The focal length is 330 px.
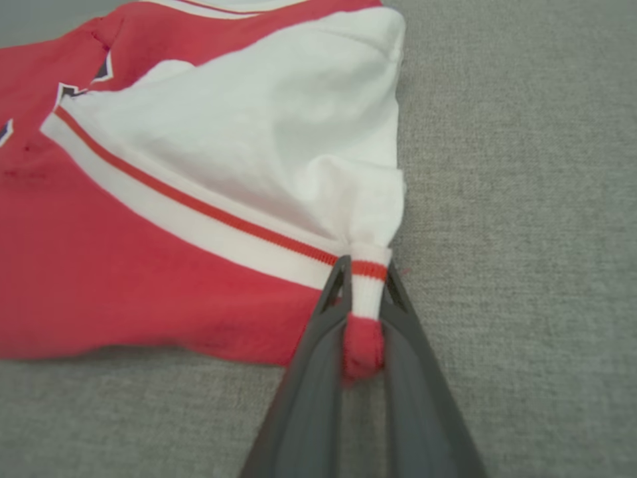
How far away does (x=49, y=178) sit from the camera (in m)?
0.138

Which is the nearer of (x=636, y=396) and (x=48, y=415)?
(x=636, y=396)

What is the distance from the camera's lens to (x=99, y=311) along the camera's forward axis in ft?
0.362

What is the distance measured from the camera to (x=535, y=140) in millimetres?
117

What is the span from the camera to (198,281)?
0.355ft

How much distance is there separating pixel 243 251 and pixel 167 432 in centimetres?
5.5

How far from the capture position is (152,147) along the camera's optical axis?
11.6 centimetres

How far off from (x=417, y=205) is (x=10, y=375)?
0.483 ft

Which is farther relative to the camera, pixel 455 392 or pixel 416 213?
pixel 416 213

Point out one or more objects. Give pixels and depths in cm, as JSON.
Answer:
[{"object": "sleeve", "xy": [258, 133], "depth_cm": 10.6}]

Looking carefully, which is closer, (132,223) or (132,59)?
(132,223)

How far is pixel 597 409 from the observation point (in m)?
0.072

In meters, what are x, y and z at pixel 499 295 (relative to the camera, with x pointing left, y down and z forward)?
(-0.053, 0.017, 0.091)

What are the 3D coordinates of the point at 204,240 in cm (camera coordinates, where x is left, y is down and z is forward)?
(3.8, 0.1, 11.3)

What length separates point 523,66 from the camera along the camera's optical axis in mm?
141

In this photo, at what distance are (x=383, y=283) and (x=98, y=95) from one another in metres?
0.134

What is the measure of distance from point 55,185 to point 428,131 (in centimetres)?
15.1

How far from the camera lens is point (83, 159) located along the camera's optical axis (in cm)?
13.0
